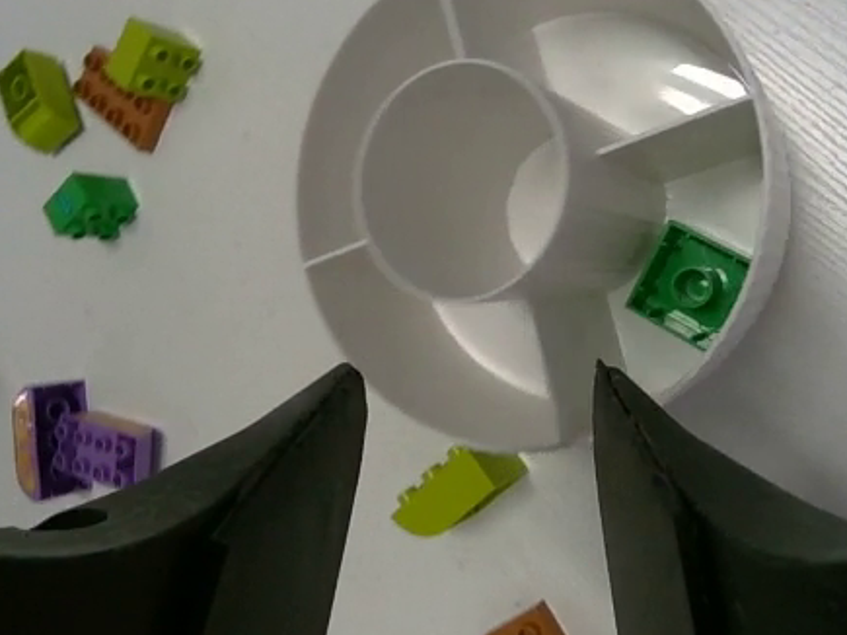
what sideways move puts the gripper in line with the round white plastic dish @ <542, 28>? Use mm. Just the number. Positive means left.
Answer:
-17
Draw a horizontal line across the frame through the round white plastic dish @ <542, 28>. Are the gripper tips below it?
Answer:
yes
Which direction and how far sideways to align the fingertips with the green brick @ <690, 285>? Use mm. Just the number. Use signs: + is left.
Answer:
-63
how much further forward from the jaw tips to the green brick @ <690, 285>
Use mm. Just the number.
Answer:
76
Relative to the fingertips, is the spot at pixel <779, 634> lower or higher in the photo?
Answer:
lower
